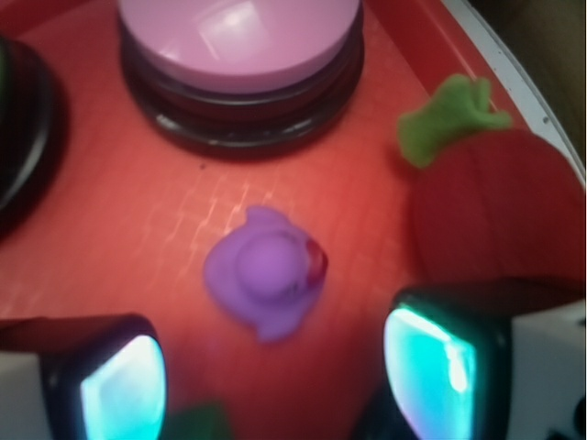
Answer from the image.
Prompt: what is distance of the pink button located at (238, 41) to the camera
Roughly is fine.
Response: The pink button located at (238, 41) is at a depth of 81mm.

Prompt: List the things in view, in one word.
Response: Toys

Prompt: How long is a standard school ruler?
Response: About 30 centimetres

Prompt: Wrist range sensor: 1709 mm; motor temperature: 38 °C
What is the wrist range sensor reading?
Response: The wrist range sensor reads 1709 mm.

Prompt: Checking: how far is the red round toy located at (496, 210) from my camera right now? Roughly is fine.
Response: The distance between the camera and the red round toy located at (496, 210) comes out to 67mm.

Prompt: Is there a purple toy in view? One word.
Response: Yes

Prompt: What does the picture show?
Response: A small purple toy sits on a red surface between two gripper fingertips, with a pink-topped disc and a soft red toy nearby.

